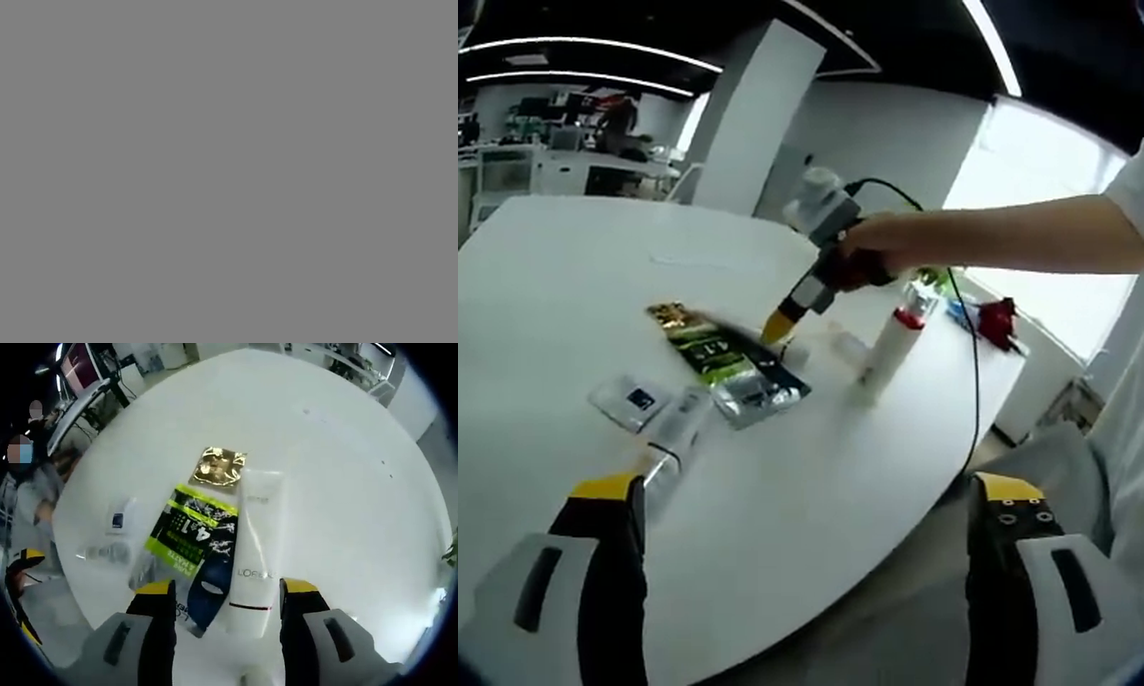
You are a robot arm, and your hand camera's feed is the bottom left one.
* **Distance (the gold foil packet near [218, 466], the round white table near [343, 465]):** 20 centimetres.
* **depth at the gold foil packet near [218, 466]:** 20 centimetres.
* **line length the dark label near [119, 519] to the green-and-black sachet near [192, 536]:** 13 centimetres.
* **the dark label near [119, 519] range from camera:** 19 centimetres.
* **the spot at [169, 470] to the spot at [156, 534] straight line:** 9 centimetres.
* **measured depth of the green-and-black sachet near [192, 536]:** 17 centimetres.
* **the spot at [106, 521] distance from viewpoint:** 19 centimetres.
